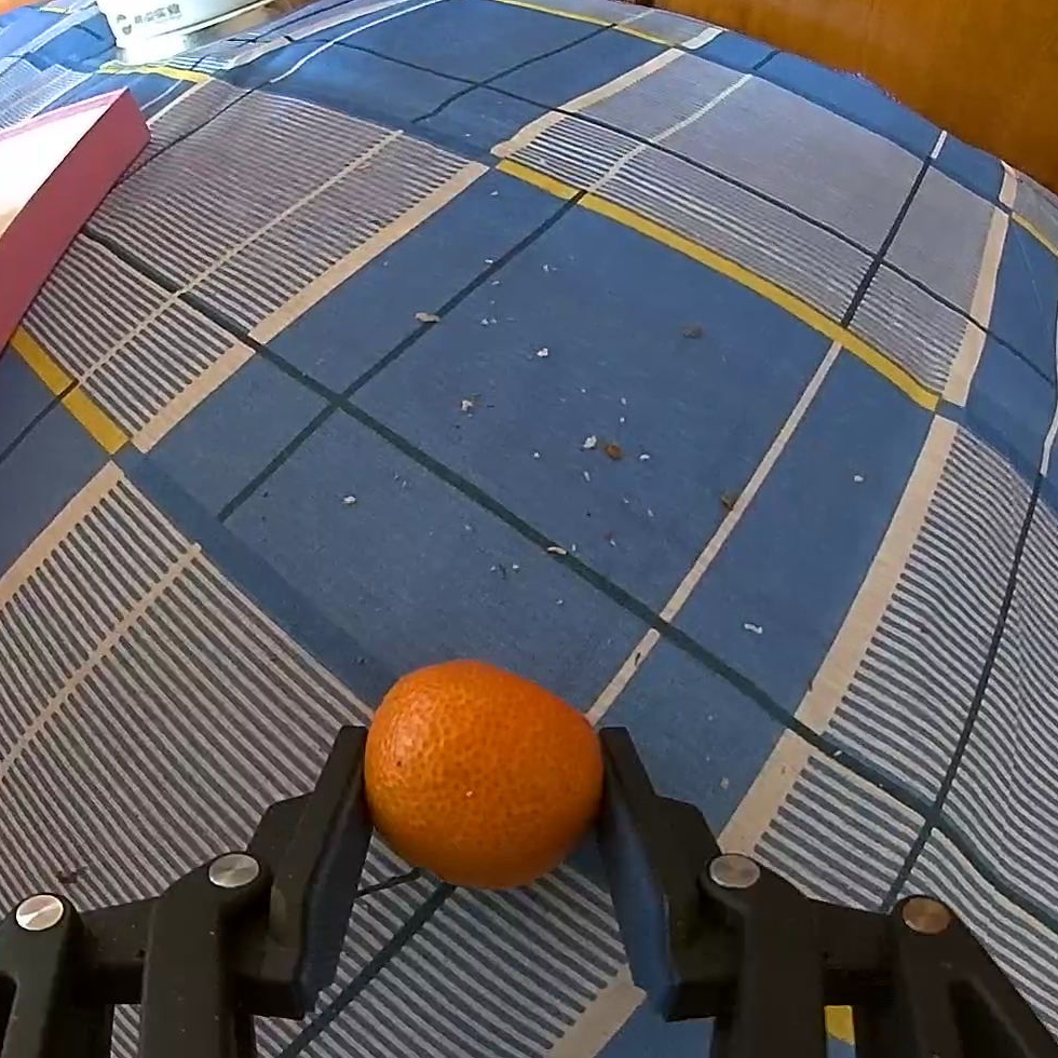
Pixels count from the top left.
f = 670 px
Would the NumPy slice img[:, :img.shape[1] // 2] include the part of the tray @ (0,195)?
yes

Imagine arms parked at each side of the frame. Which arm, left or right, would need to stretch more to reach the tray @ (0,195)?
right

